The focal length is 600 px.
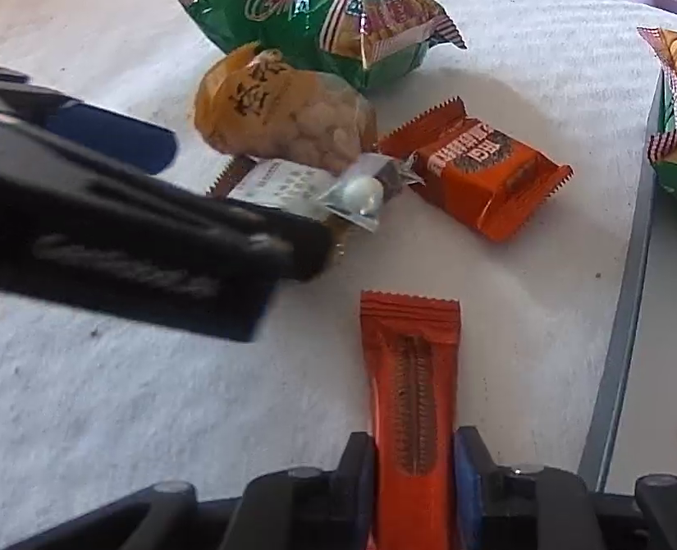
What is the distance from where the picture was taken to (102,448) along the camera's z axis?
175 mm

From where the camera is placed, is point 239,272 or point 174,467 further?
point 174,467

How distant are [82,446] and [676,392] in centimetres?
19.2

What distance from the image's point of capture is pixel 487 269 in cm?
22.1

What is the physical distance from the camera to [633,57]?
34.6cm

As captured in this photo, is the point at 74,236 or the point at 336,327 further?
the point at 336,327

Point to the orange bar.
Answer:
(410, 418)

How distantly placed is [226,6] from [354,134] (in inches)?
4.02

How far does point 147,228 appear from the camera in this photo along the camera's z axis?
0.11 meters

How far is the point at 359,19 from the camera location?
253 mm

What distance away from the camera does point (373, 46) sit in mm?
254

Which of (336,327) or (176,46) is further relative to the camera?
(176,46)

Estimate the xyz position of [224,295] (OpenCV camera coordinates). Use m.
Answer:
(-0.023, 0.004, 0.124)

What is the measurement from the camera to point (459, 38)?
1.051 feet

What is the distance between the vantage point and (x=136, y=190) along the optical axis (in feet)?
0.40

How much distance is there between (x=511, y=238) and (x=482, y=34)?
19.0 centimetres

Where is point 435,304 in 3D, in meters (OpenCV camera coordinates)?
(0.026, 0.008, 0.165)

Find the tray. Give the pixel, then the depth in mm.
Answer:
(618, 367), 153 mm

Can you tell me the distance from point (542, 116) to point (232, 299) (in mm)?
228
